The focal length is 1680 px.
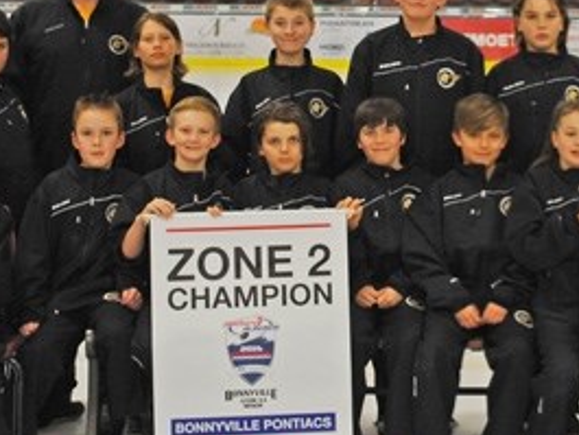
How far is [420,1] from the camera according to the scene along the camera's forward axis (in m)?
5.68

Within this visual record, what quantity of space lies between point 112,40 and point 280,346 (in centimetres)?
146

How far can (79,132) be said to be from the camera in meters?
5.51

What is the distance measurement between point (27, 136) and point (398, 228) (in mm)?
1359

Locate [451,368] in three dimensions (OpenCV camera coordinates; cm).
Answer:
(50, 46, 515)

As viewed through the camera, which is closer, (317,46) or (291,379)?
(291,379)

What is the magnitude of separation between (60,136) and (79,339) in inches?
34.1

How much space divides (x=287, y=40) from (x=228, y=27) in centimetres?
2007

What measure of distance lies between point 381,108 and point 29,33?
137 centimetres

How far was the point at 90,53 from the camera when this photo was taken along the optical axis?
19.7ft

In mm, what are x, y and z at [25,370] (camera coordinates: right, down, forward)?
(-821, 476, 5368)

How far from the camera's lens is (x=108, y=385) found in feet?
17.9

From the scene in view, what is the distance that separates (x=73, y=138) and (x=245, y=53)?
20.2 m

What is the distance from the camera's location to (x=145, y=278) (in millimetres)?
5497

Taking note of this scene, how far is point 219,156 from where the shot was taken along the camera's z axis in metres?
5.79

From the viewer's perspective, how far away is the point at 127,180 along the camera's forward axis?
5583 mm

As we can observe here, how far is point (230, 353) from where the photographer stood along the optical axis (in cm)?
520

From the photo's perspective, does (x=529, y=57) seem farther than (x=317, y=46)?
No

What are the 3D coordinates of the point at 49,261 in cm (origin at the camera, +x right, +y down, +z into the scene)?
(-77, 14, 551)

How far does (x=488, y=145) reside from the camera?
536cm

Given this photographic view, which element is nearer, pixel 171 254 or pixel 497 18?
pixel 171 254
